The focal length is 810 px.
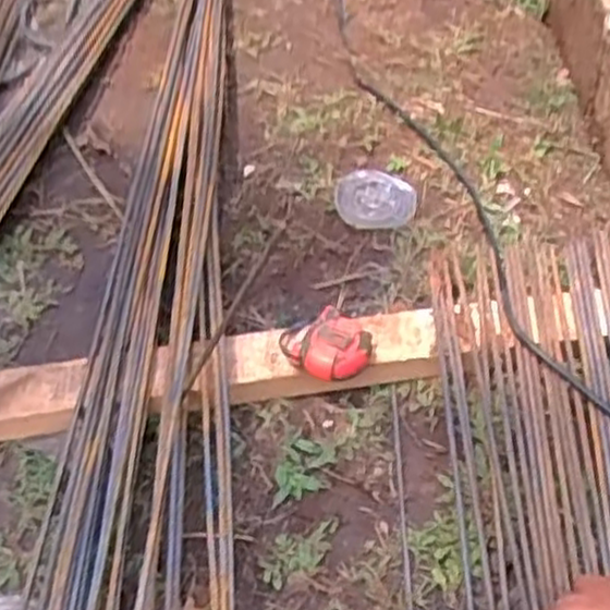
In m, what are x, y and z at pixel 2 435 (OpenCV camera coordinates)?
(-0.270, 0.118, 0.745)

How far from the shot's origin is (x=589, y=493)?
63.9 cm

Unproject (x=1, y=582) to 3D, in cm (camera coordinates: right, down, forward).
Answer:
(-24.9, 22.9, 67.0)

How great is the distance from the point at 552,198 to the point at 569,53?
22.2cm

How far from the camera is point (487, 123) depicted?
960 millimetres

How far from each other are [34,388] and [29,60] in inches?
21.84

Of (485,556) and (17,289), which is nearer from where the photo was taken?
(485,556)

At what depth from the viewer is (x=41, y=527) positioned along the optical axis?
69.1 cm

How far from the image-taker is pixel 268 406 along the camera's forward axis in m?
0.74

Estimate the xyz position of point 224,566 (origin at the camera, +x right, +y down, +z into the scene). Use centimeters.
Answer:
(-5.9, 19.2, 58.2)

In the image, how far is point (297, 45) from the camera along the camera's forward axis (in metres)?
1.10

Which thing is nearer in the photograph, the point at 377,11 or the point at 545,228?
the point at 545,228

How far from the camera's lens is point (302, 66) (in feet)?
3.52

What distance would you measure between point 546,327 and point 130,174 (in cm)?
51.3

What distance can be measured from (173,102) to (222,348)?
37.1cm

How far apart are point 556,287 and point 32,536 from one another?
0.53 m

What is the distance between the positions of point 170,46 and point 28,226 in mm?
310

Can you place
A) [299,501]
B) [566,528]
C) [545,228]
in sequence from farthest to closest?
[545,228] → [299,501] → [566,528]

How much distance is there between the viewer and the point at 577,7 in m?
0.96

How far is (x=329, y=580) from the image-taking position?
629 millimetres

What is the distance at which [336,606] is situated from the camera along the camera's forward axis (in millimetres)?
615

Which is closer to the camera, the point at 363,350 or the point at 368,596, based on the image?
the point at 368,596

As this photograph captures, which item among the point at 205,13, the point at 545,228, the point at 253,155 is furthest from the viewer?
the point at 205,13
